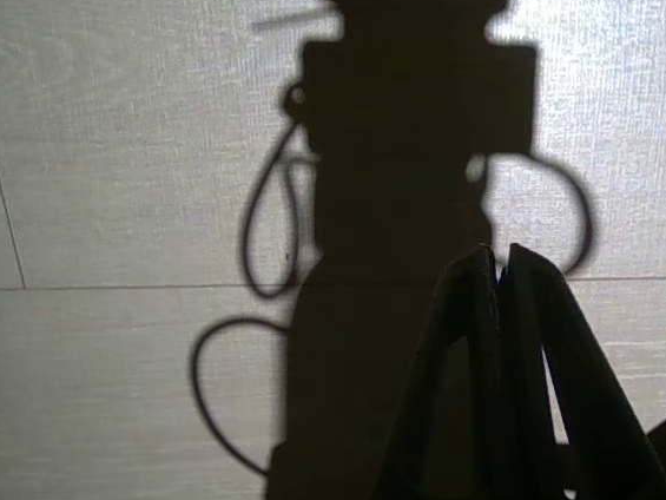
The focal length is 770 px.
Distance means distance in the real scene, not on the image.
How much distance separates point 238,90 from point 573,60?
0.185 meters

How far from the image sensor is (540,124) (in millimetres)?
425

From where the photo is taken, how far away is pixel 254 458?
0.524 m

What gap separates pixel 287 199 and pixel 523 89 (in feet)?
0.491

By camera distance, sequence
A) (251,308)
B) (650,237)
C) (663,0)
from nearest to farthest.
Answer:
(663,0), (650,237), (251,308)

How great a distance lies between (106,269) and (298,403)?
146 mm

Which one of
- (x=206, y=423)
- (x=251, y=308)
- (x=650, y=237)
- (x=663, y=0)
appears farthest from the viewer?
(x=206, y=423)

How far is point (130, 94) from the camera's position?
17.85 inches

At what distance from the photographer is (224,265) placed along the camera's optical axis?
0.480m

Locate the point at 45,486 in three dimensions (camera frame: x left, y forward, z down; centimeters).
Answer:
(20.0, 55.6, 16.7)

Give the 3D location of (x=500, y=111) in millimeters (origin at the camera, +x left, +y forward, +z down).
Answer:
(-94, 426, -77)

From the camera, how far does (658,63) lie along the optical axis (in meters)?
0.405

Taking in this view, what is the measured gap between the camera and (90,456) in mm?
542

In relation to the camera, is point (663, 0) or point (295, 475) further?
point (295, 475)

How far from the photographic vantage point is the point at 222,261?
0.479m

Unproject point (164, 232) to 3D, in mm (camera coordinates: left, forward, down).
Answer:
(99, 478, -9)

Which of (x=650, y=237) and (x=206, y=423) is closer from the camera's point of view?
(x=650, y=237)

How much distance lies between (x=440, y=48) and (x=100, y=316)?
0.266 meters

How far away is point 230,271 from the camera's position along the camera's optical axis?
1.577 ft

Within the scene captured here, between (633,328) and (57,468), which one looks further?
(57,468)

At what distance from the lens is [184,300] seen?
491mm

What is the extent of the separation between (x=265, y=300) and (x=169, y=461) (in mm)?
144

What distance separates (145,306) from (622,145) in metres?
0.304
